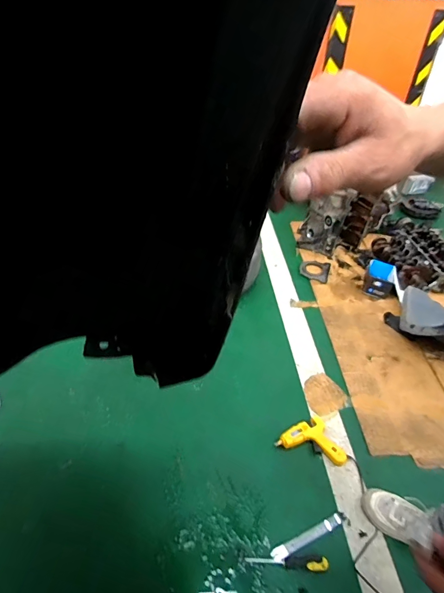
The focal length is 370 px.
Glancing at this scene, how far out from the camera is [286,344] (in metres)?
1.528

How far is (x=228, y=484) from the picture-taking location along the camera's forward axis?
112.6 centimetres

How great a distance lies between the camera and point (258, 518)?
3.482ft

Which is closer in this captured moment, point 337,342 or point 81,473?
point 81,473

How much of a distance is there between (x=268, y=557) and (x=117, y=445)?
1.889ft

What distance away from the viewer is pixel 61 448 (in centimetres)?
122.5

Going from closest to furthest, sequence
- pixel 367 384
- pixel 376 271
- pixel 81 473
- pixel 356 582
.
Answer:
pixel 356 582, pixel 81 473, pixel 367 384, pixel 376 271

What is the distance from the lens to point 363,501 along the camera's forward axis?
104.6 centimetres

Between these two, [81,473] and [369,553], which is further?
[81,473]

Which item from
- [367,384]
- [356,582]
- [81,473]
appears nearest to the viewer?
[356,582]

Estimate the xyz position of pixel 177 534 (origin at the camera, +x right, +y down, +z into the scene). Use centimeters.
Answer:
(-12.4, 65.6, 101.4)

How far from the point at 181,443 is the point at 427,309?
119.7 cm

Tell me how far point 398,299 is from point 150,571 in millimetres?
1451

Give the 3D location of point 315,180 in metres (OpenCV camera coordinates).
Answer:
(0.055, -0.068, 0.216)

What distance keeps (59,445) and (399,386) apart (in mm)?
1253

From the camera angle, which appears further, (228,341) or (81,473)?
(228,341)

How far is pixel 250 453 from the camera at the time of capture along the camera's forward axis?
1.180 m

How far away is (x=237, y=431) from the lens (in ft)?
3.980

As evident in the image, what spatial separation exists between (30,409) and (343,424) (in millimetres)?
1087

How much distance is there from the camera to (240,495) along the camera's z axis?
110.7 cm

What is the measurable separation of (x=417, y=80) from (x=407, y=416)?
2087mm

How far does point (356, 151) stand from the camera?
222 mm

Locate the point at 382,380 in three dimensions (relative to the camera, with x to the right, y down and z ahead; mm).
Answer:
(625, 327, 1433)
